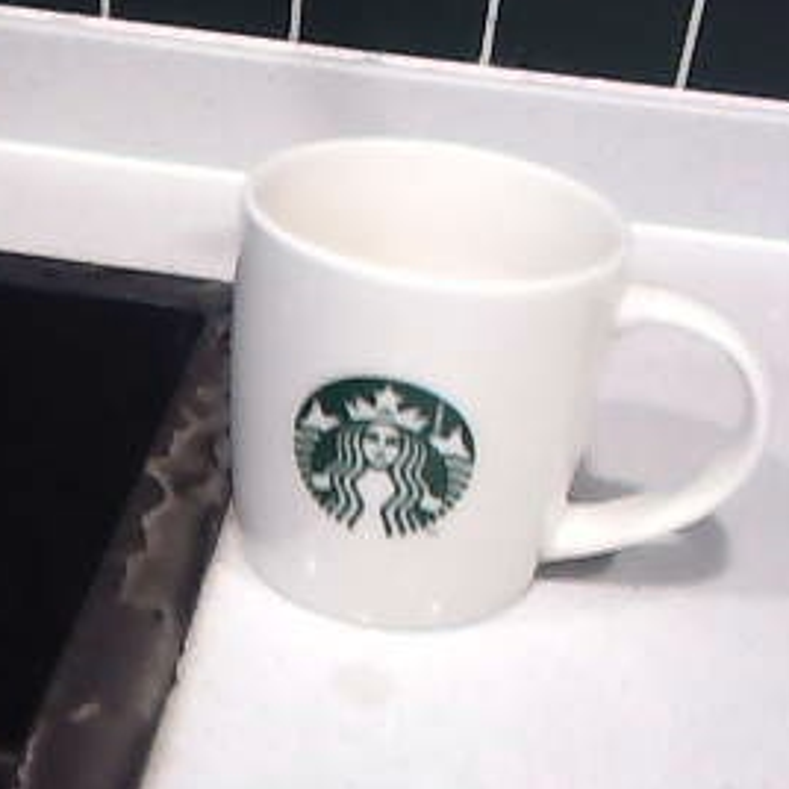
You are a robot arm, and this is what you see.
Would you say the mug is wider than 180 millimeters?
no
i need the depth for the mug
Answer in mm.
262 millimeters
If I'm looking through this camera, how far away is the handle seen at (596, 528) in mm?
318 millimeters
